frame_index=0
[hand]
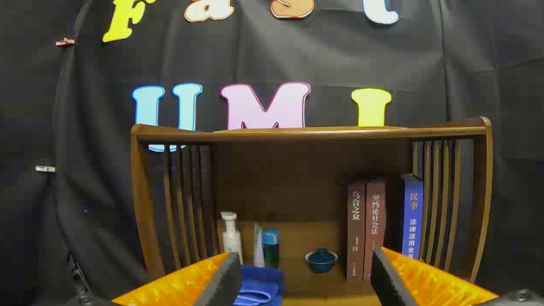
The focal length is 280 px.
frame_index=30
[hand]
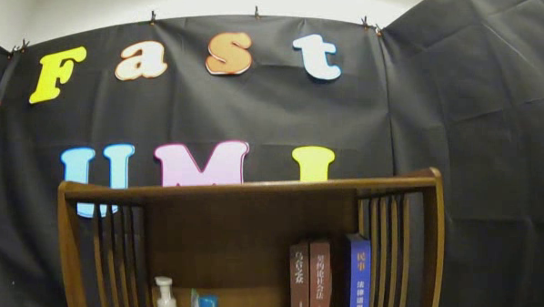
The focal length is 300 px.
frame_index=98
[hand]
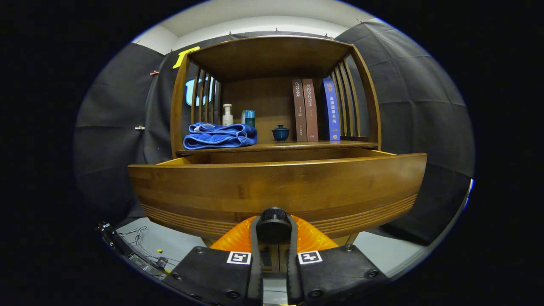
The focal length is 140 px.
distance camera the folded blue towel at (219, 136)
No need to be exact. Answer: 31 cm
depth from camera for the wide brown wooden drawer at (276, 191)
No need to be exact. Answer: 14 cm
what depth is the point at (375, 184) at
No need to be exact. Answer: 14 cm
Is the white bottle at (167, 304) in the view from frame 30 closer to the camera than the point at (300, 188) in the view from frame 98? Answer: no
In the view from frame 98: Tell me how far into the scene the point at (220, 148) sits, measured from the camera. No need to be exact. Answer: 30 cm
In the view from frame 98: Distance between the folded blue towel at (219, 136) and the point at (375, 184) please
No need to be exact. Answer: 33 cm
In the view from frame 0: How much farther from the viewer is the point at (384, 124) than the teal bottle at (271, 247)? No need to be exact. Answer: 38 cm
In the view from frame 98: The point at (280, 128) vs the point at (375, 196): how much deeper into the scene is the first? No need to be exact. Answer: 39 cm
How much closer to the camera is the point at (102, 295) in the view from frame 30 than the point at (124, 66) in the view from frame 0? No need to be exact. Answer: 68 cm
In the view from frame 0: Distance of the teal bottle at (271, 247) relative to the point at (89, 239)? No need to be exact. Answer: 104 cm
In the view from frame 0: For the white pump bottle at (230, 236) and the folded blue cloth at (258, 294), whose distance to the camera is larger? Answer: the white pump bottle
